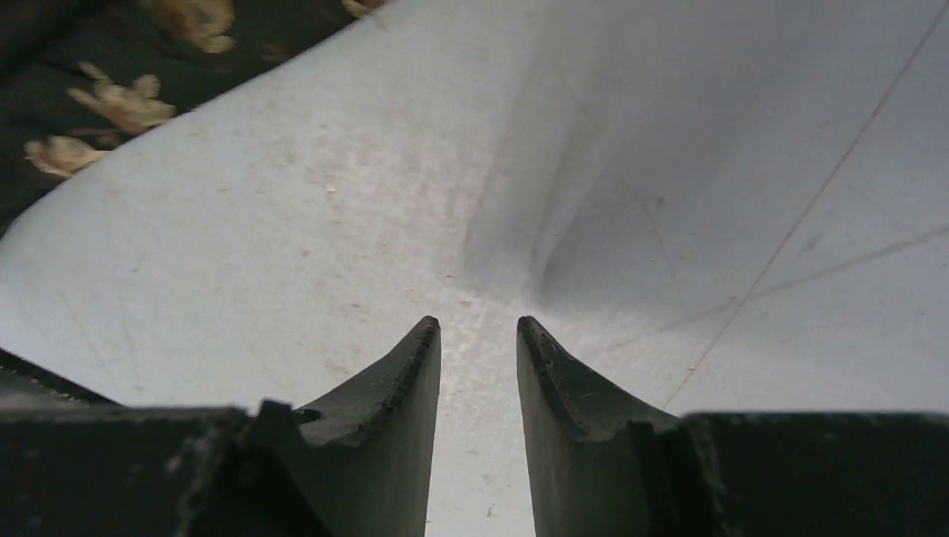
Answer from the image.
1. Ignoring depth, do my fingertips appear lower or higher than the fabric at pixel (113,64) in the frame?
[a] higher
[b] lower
[b]
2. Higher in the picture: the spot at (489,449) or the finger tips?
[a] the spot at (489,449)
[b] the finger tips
[b]
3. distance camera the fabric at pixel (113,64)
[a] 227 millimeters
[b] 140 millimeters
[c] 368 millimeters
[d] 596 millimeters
[b]
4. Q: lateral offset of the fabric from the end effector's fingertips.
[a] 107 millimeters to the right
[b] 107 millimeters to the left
[b]
